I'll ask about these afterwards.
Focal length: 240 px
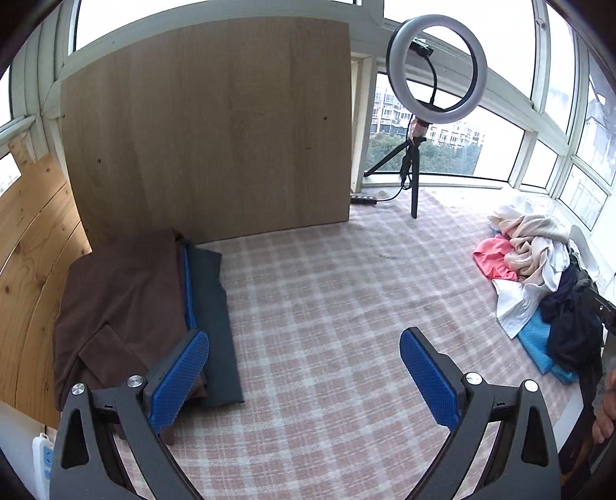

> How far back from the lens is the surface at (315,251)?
About 0.405 meters.
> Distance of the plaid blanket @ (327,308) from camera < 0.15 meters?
Nope
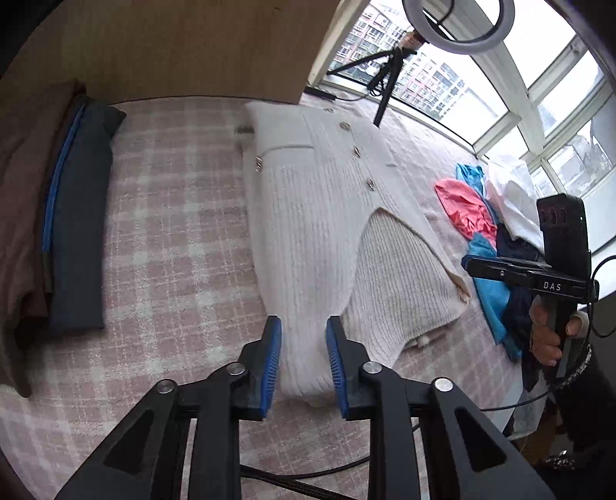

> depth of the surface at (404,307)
Depth: 0.183 meters.
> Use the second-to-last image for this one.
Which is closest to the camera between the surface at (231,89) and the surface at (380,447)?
The nearer one is the surface at (380,447).
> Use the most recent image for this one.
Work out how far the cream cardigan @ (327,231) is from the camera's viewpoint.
That's 0.174 meters.
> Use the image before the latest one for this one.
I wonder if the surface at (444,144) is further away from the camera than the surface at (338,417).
Yep
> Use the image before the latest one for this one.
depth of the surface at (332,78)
Maybe 0.301 meters.
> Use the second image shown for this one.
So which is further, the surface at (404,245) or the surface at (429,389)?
Looks like the surface at (404,245).
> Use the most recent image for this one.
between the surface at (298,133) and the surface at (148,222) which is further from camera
The surface at (298,133) is the more distant one.
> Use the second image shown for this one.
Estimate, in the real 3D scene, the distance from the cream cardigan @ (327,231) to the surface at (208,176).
About 0.135 meters apart.
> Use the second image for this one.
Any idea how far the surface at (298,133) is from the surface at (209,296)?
I get 0.164 meters.
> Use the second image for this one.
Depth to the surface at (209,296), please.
I'd estimate 0.168 meters.
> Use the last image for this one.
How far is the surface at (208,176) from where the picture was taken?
I'd estimate 0.213 meters.
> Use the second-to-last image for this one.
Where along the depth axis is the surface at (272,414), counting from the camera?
Estimated at 0.224 meters.
